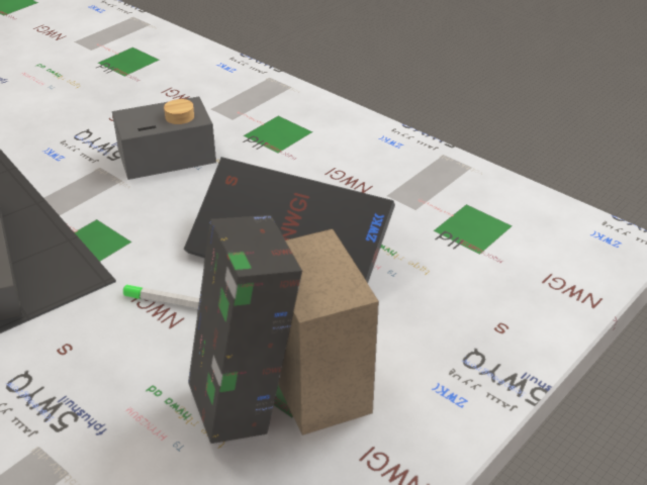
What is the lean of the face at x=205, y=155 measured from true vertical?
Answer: 0 degrees
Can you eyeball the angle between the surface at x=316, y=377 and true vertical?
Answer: 0 degrees
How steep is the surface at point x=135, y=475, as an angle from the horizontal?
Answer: 0 degrees
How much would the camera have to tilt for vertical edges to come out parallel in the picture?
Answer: 39 degrees
